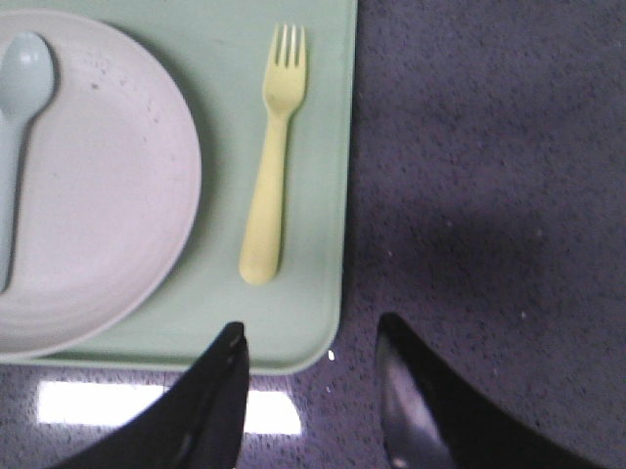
estimated depth of the spot at pixel (418,63)	30.1 cm
estimated depth of the spot at pixel (424,145)	29.5 cm
more distant: the spot at pixel (444,382) or the spot at pixel (276,362)	the spot at pixel (276,362)
the spot at pixel (461,397) depth value	7.8 cm
